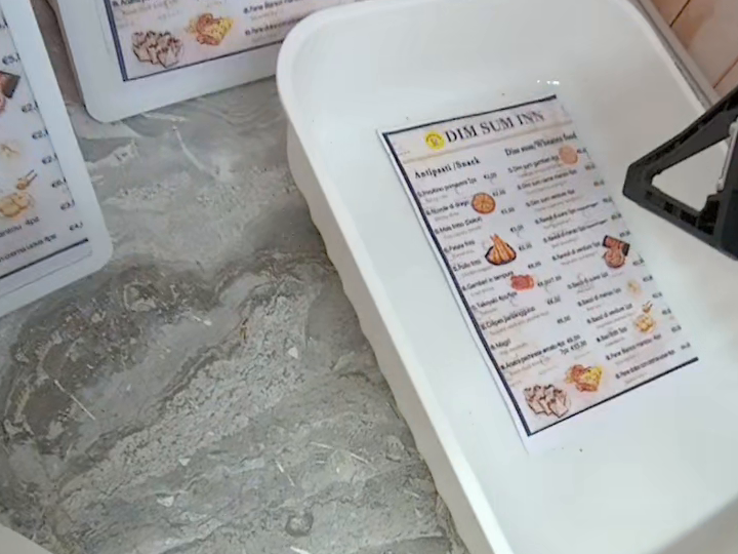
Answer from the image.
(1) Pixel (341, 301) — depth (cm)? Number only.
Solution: 38.4
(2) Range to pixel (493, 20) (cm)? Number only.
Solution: 42.9
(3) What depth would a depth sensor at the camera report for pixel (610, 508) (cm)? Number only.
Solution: 36.1
